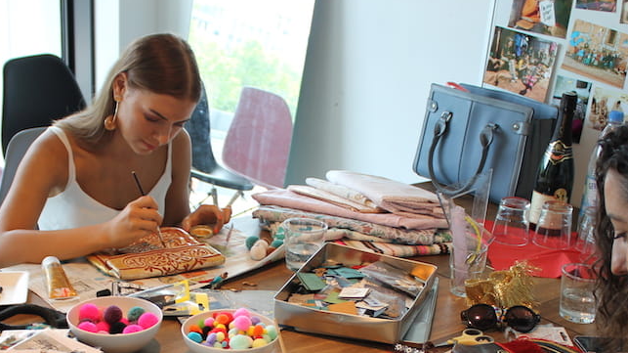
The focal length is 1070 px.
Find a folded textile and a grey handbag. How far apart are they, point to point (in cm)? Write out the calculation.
Folded textile: pixel (350, 214), depth ≈ 220.5 cm
Grey handbag: pixel (482, 138), depth ≈ 242.4 cm
Offset across the image ≈ 37.4 cm
Depth offset = 242.4 − 220.5 = 21.9 cm
Total distance = √(offset across the image² + depth offset²) = √(37.4² + 21.9²) = 43.3 cm
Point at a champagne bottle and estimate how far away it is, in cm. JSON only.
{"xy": [556, 162], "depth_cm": 232.8}
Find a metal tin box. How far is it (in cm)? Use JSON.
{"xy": [348, 321], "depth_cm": 175.2}
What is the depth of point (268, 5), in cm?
320.9
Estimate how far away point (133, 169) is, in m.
2.30
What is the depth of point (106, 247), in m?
2.02
